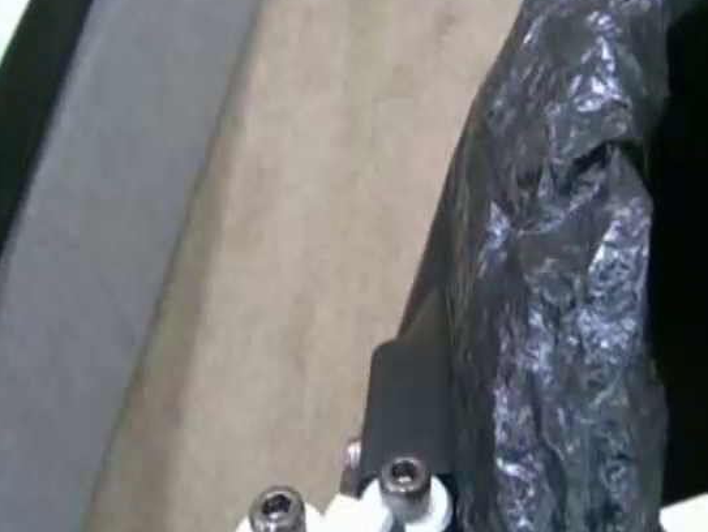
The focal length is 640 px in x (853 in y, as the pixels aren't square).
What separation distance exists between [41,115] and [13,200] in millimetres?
56

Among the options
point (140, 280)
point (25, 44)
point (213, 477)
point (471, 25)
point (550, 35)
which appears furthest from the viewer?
point (471, 25)

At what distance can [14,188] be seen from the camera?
18.04 inches

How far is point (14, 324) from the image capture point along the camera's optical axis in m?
0.468

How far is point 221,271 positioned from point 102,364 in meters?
0.129

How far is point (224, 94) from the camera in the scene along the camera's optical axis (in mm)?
740

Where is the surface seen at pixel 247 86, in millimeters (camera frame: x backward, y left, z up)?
(-752, 119, 152)

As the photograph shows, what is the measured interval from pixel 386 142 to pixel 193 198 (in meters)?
0.208

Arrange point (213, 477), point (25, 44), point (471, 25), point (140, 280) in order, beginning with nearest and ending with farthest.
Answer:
point (25, 44) < point (213, 477) < point (140, 280) < point (471, 25)

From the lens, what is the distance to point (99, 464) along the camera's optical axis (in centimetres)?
56.4

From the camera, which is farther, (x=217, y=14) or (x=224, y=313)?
(x=217, y=14)

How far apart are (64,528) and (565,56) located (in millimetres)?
524

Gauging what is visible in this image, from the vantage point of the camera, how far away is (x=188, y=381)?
59.1cm

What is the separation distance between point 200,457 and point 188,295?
0.135m

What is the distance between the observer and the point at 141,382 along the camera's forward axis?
60.3cm

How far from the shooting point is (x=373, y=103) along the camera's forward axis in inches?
26.83

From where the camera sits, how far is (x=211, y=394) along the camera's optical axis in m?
0.578

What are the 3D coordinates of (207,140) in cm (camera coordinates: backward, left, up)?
(-71.1, 15.4, 10.1)

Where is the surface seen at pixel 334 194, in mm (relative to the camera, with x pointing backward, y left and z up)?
(-642, 18, 52)

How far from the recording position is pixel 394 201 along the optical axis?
61.5 centimetres

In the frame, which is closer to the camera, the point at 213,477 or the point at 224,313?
the point at 213,477

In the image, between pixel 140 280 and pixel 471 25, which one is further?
pixel 471 25

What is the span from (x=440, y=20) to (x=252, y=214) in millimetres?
261
